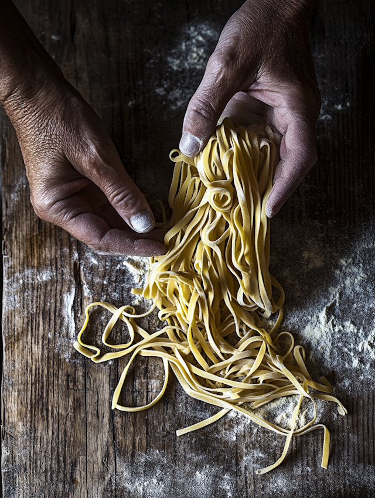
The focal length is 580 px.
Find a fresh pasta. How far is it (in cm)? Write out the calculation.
Pixel: (218, 291)
Opposite edges: (218, 127), (259, 473)
Span in pixels = sqrt((259 - 218)^2 + (473 - 127)^2) = 348 px
Real span ≈ 24.0 cm
Depth = focal length * real span / span in pixels = 580 * 24.0 / 348 = 40.0 cm
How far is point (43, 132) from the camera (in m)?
0.393
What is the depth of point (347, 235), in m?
0.426
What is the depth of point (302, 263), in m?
0.424
